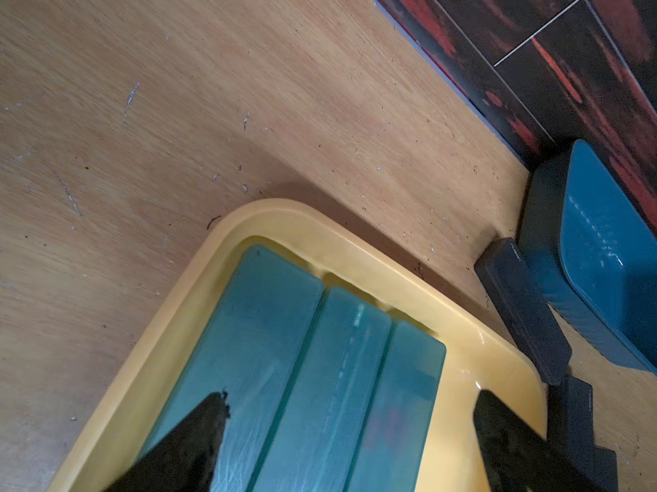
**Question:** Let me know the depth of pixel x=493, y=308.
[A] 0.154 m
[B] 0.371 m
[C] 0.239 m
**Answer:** B

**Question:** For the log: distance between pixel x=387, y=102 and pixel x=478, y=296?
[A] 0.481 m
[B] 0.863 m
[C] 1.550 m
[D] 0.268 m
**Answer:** D

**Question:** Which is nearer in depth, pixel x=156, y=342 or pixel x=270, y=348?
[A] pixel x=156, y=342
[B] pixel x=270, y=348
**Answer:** A

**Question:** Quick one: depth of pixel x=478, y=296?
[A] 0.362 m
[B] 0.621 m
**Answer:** A

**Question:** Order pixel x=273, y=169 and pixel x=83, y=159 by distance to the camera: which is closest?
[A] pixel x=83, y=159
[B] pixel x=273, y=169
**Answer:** A

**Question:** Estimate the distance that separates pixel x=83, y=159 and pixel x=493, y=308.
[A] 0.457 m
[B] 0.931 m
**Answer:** A

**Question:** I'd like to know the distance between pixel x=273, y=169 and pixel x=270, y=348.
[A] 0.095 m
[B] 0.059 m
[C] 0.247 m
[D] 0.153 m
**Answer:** D

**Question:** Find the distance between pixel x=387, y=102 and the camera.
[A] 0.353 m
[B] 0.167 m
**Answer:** A

